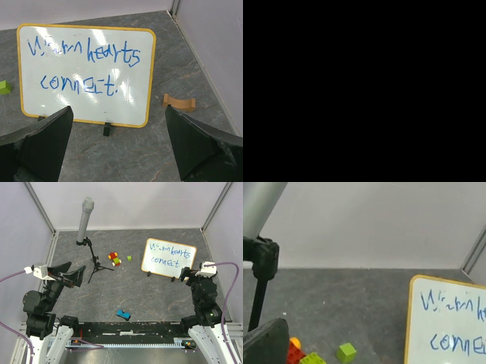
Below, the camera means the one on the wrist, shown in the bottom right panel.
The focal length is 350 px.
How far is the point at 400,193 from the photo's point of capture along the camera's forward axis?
0.875 meters

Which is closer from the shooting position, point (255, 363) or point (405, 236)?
point (255, 363)

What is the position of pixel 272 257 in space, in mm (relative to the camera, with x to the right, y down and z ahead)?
(-80, -13, 312)

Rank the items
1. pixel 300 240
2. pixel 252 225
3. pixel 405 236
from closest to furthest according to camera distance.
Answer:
pixel 252 225 < pixel 300 240 < pixel 405 236

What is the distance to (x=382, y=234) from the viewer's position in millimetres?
934

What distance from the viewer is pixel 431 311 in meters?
0.664

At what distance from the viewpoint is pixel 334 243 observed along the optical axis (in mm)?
888

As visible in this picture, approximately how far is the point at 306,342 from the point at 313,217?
0.991ft

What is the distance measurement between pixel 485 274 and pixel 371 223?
453 millimetres

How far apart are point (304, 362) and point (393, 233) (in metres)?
0.491

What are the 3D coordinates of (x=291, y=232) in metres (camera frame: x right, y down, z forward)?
(-0.166, -0.094, 0.817)

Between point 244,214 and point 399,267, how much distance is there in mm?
782

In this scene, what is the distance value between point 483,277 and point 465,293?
1.503ft

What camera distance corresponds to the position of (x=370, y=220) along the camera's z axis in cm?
88.8

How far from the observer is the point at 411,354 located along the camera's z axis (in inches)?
24.96

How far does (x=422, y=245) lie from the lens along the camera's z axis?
102.1cm

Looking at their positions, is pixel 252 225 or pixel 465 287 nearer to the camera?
pixel 252 225

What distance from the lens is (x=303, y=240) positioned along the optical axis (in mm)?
846

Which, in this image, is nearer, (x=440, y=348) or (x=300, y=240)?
(x=440, y=348)

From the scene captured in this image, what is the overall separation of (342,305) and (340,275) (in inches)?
4.55

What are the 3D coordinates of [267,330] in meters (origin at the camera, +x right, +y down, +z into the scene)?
(-0.036, 0.021, 0.130)

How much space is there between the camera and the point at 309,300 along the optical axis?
76.8cm

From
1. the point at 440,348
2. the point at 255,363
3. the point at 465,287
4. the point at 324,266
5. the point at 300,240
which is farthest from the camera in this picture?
the point at 324,266
